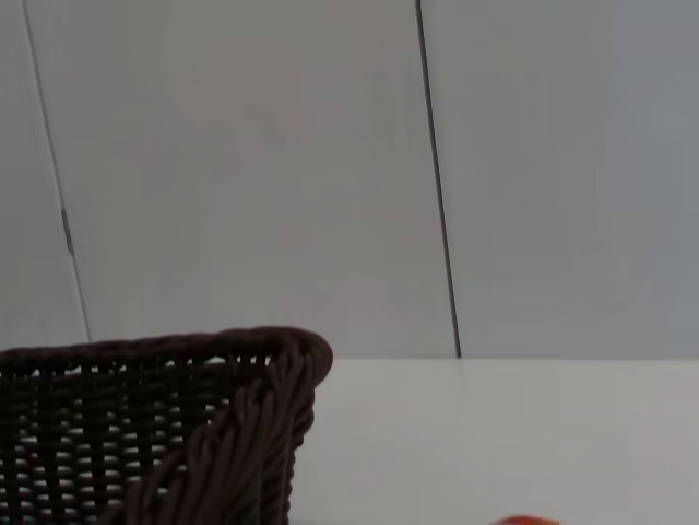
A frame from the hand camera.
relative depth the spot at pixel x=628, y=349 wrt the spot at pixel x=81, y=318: -164mm
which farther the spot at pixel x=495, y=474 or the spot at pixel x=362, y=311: the spot at pixel x=362, y=311
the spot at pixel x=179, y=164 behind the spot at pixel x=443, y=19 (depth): 113mm
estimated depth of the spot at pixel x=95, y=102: 678mm
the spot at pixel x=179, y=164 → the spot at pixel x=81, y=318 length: 224mm
